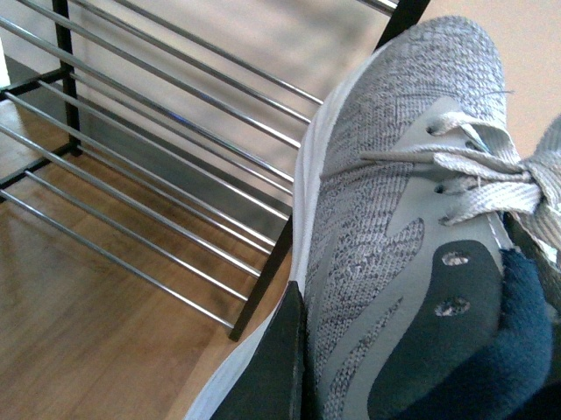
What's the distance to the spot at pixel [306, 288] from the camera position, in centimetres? From where the picture was taken, the spot at pixel [306, 288] is about 9.1 cm away.
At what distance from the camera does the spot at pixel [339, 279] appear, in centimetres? The spot at pixel [339, 279] lies at roughly 8.2 cm from the camera.
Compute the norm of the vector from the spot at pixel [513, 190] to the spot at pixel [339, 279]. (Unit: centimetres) Going straight from the spot at pixel [513, 190] to the spot at pixel [339, 279] covers 4.4 cm.
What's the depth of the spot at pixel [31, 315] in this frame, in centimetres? The camera sees the spot at pixel [31, 315] at a depth of 50.3 cm.
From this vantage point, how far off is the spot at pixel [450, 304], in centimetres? The distance between the lens and the spot at pixel [450, 304] is 6.5 cm.
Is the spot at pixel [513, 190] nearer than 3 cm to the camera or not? No
